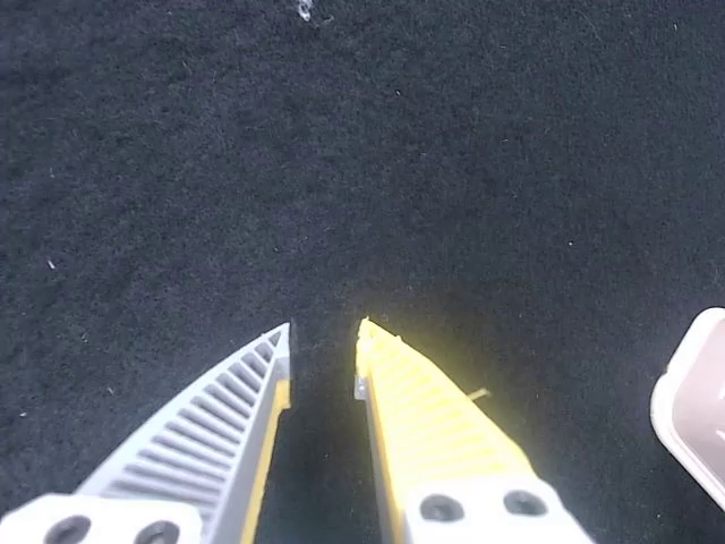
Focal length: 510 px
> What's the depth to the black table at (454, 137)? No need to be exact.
21 cm.
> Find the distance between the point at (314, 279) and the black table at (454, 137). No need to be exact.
8 cm.
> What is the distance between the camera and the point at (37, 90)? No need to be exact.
16 cm.
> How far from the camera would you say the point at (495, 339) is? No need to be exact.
20 cm.
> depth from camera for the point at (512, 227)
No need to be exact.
21 cm.
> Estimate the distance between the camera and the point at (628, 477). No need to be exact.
21 cm.
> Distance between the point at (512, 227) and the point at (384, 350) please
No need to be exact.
11 cm.
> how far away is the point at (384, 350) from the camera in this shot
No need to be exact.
13 cm.
